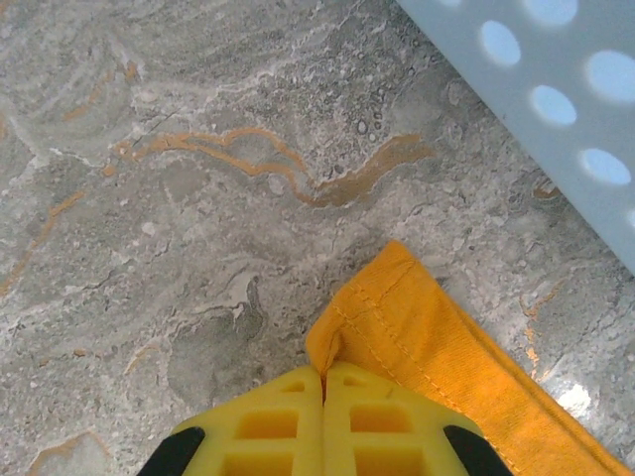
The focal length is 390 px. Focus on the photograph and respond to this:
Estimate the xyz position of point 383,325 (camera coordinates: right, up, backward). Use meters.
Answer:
(0.015, -0.021, -0.092)

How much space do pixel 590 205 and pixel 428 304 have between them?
0.041 meters

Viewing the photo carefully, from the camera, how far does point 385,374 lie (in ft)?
0.302

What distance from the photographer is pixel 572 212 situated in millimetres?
93

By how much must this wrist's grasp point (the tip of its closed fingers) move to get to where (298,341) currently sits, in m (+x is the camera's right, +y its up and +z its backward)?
(-0.006, 0.010, -0.003)

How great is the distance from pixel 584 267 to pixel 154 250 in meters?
0.106

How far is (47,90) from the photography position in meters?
0.092

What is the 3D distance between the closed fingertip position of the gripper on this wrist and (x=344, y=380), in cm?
1.3

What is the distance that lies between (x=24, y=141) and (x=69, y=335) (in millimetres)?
49

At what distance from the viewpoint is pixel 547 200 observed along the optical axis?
0.093 meters

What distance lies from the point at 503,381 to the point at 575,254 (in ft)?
0.117

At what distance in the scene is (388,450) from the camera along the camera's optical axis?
5.8 cm

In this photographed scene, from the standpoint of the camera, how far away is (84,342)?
0.097 m

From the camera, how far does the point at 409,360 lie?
0.092 meters

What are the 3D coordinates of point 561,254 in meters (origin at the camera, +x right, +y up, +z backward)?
(0.059, -0.004, -0.094)

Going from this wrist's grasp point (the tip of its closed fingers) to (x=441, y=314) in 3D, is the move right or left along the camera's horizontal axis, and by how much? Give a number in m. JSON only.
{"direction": "right", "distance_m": 0.028}

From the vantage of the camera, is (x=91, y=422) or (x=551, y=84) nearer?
(x=551, y=84)

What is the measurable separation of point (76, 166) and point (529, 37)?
99mm

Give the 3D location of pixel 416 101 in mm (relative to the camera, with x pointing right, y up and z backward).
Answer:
(23, 32, -92)

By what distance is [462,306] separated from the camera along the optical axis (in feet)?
0.311

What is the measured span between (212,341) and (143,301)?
0.065 feet

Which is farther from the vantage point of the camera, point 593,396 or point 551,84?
point 593,396

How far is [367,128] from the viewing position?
0.302 feet
